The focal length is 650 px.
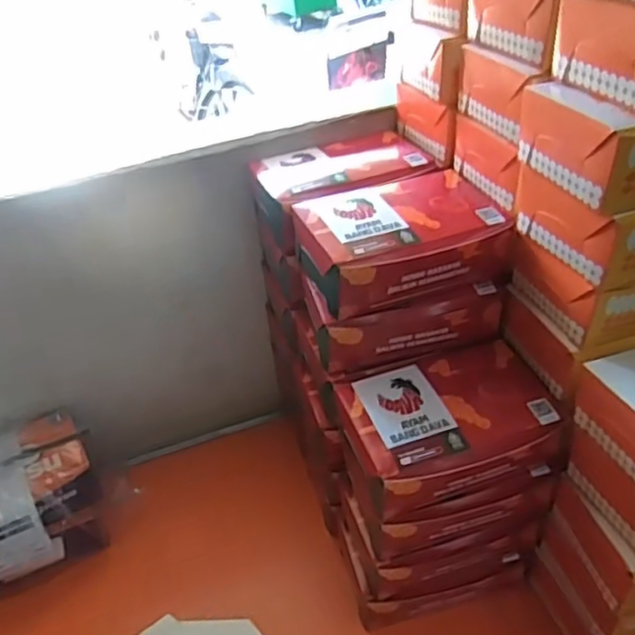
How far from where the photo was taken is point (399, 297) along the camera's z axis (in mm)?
574

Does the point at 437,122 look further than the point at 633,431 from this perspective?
Yes

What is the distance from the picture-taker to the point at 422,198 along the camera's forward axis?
61.2cm

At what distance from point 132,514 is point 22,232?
363 millimetres

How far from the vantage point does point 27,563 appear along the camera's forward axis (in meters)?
0.706

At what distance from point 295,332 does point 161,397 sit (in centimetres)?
21.6

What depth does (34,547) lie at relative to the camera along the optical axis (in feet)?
2.319

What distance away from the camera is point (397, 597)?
63.1 cm

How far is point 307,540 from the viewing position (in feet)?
2.564

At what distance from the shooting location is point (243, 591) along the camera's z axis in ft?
2.539

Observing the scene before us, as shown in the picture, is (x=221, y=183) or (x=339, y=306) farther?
(x=221, y=183)

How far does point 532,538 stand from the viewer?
64.9 centimetres

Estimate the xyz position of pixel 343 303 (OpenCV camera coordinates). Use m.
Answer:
(0.023, -0.012, 0.562)

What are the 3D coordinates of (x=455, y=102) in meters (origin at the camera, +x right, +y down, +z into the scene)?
(0.133, -0.208, 0.628)

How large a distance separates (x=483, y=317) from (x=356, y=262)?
0.153 metres

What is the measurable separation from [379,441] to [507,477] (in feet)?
0.410

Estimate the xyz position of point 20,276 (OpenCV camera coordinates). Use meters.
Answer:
(-0.323, -0.045, 0.707)

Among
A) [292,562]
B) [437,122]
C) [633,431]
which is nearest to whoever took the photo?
[633,431]

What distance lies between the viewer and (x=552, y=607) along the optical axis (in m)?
0.661

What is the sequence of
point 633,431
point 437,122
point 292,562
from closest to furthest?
point 633,431, point 437,122, point 292,562

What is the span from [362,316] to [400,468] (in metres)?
0.135

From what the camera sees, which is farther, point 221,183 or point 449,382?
point 221,183

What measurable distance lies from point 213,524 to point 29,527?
0.210 meters
